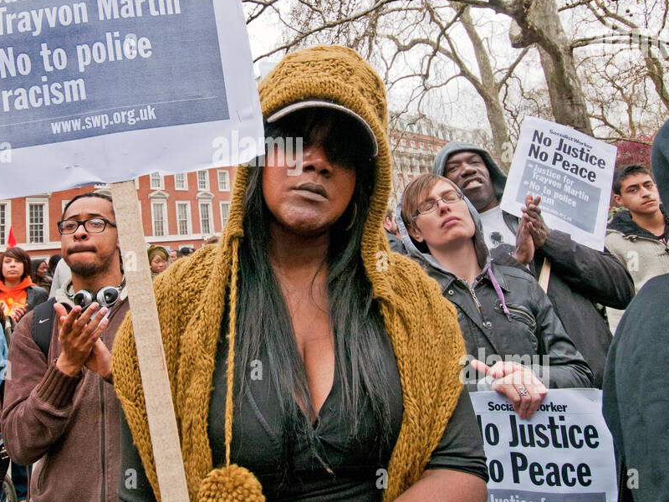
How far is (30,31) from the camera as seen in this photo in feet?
4.75

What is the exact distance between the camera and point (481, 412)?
2.62 m

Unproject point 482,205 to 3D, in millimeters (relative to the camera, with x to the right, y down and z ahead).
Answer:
(927, -300, 3985)

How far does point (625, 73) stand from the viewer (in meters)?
11.9

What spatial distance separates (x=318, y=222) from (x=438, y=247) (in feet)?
5.33

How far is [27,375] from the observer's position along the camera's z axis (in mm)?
2373

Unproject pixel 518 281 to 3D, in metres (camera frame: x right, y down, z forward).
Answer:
(0.85, 0.13, 3.01)

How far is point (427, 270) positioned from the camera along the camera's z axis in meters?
2.96

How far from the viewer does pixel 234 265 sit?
5.15ft

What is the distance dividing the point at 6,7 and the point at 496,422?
2.32 m

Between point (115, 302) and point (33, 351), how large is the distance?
0.38 m

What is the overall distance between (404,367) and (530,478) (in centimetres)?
135

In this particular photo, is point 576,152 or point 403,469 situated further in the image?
point 576,152

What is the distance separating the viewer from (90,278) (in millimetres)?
2769

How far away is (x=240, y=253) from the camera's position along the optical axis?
1660 mm

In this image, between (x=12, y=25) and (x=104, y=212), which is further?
(x=104, y=212)

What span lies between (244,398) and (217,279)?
296 millimetres

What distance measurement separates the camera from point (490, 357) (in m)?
2.73

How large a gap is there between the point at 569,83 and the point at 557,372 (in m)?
7.44

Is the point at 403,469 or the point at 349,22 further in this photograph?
the point at 349,22

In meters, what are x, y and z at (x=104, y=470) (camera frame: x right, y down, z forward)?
(-0.87, 0.83, 2.28)

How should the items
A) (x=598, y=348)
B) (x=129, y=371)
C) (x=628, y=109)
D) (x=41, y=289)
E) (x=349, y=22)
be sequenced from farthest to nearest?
1. (x=628, y=109)
2. (x=349, y=22)
3. (x=41, y=289)
4. (x=598, y=348)
5. (x=129, y=371)

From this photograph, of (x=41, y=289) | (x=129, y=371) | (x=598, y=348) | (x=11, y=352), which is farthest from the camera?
(x=41, y=289)
